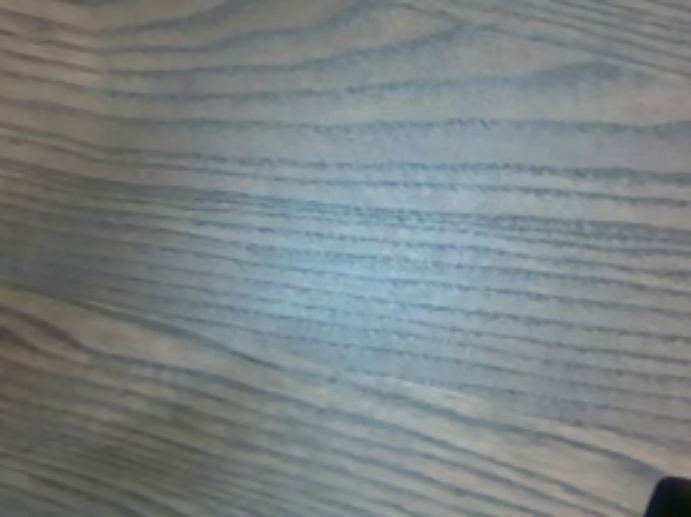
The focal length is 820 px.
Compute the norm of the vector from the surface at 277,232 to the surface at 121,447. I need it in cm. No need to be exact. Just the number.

8

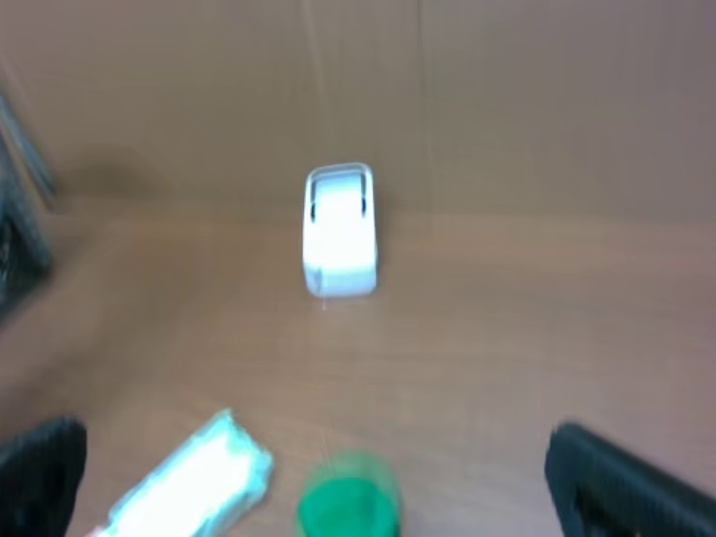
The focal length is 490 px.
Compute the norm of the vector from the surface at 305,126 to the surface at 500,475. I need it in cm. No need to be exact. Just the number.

51

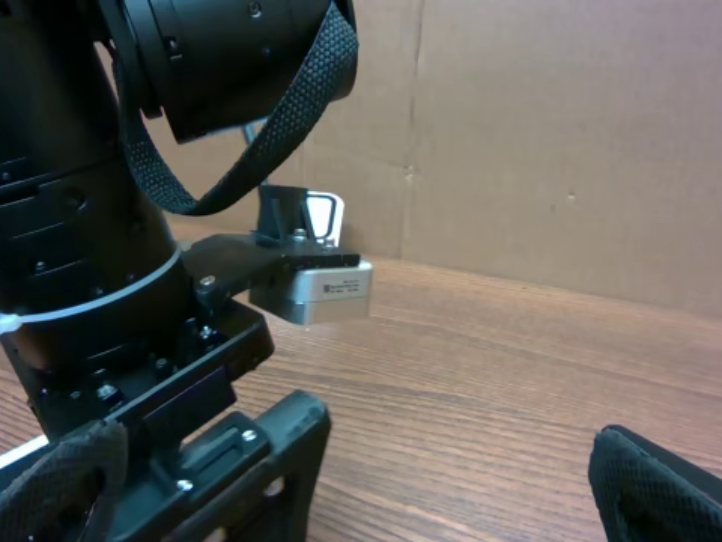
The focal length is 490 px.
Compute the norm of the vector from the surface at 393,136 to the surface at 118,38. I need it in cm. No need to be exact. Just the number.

51

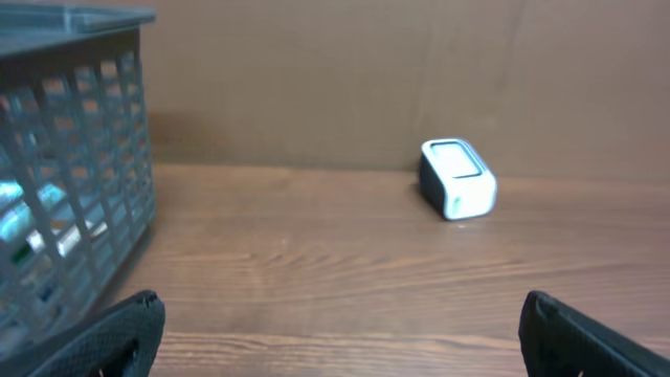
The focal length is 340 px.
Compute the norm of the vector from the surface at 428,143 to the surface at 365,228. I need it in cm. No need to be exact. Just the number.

19

